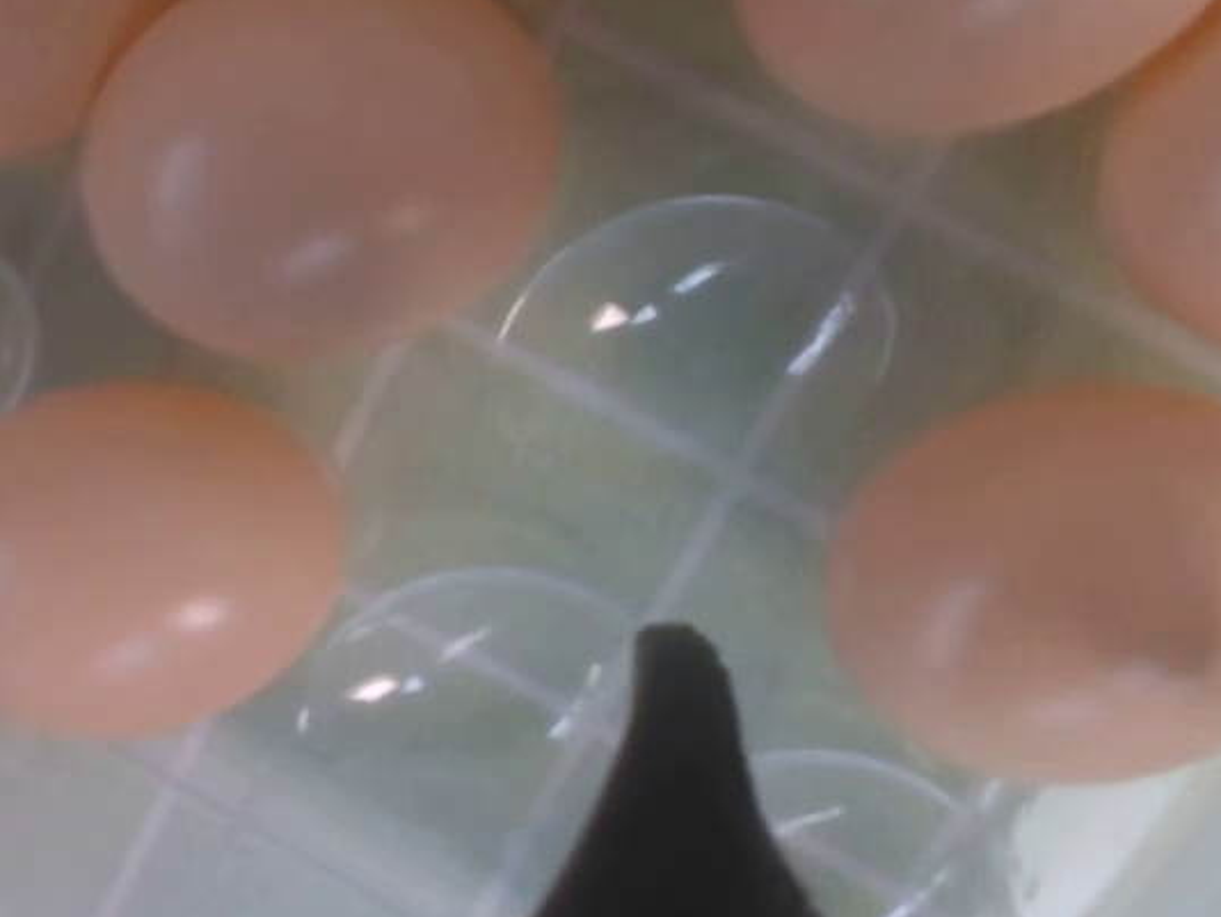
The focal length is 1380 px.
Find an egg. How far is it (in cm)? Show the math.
Pixel: (122, 561)
Endpoints: (118, 385), (118, 737)
Apparent size = 737 - 385 = 352 px
Actual size: about 3.9 cm
Depth = focal length * actual size / apparent size = 1380 * 3.9 / 352 = 15.3 cm
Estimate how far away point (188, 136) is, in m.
0.132
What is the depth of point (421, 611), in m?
0.189
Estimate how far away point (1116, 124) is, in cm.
13.9
